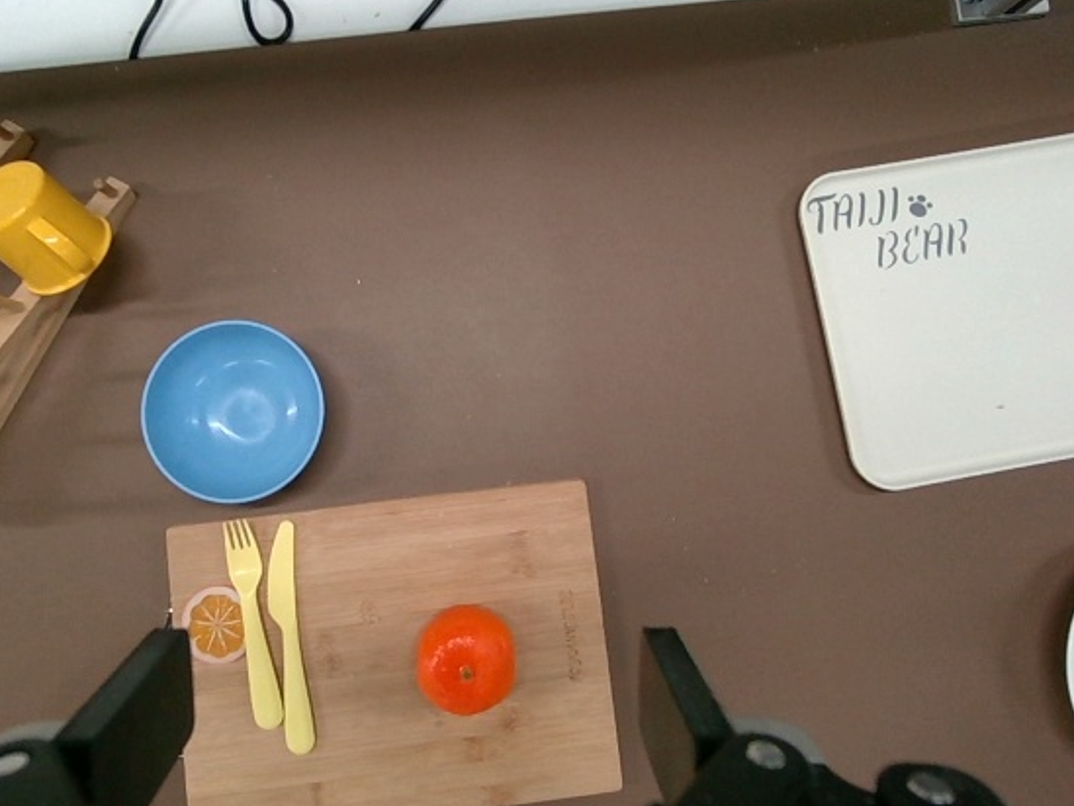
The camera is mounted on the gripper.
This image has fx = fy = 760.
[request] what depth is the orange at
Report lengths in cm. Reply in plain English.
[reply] 52.7 cm or so.
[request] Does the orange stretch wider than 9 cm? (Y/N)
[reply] N
